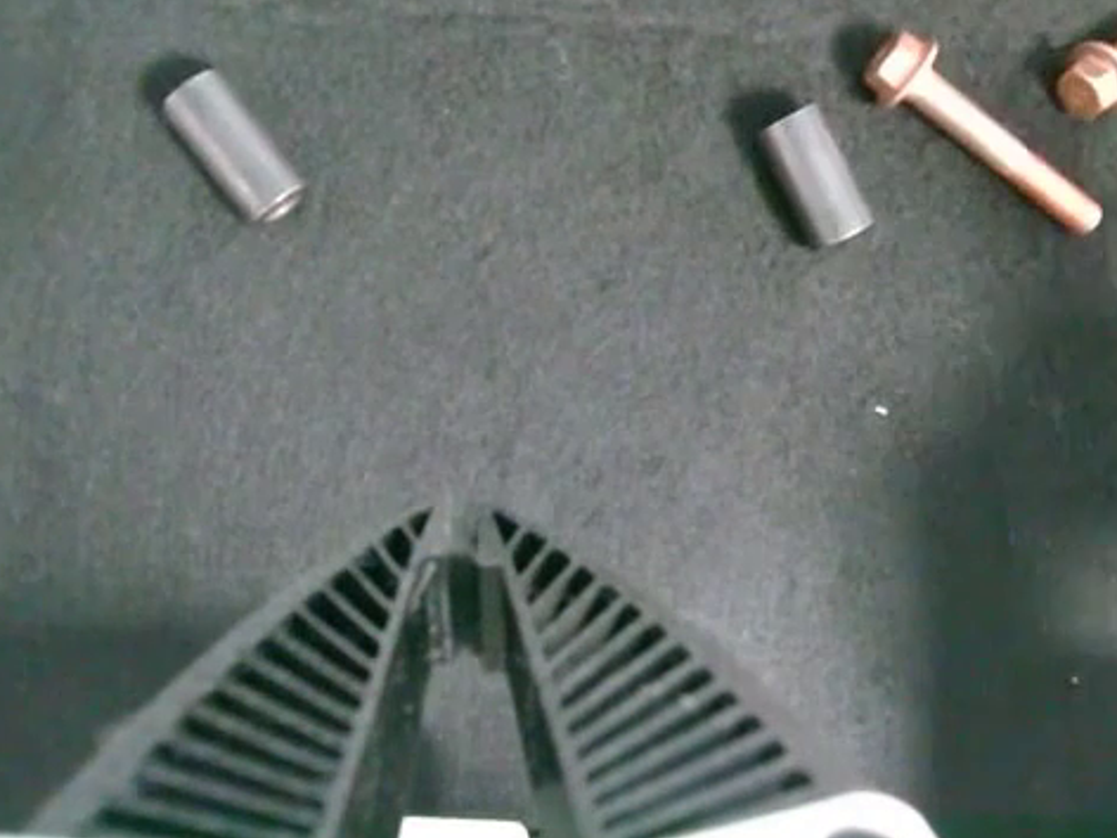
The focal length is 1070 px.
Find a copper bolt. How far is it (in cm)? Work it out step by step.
Position in the image: (905, 74)
Endpoints: (877, 52), (1095, 199)
Size in pixels = sqrt((1095 - 877)^2 + (199 - 52)^2) = 263 px
Real size ≈ 7.1 cm
Distance from the camera = focal length * real size / size in pixels = 1070 * 7.1 / 263 = 28.9 cm
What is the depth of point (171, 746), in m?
0.085
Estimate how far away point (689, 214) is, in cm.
26.9
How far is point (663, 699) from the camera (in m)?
0.092
